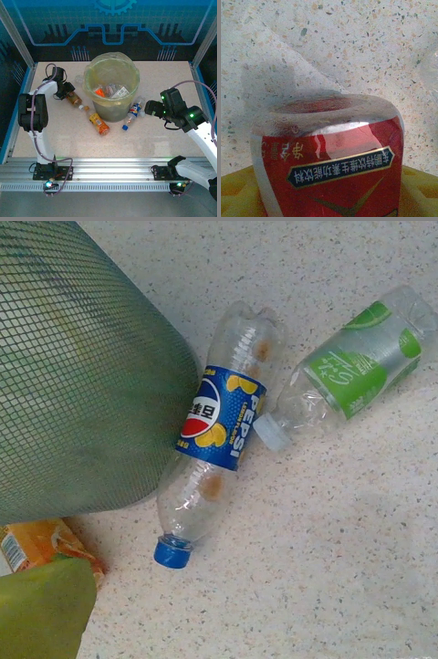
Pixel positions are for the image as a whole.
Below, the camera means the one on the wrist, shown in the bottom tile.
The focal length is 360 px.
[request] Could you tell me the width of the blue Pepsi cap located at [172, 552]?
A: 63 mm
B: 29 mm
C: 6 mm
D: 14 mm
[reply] B
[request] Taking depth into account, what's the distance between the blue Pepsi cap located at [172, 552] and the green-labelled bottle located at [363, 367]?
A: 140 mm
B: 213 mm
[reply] B
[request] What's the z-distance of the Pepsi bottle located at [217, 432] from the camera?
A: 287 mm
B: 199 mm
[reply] A
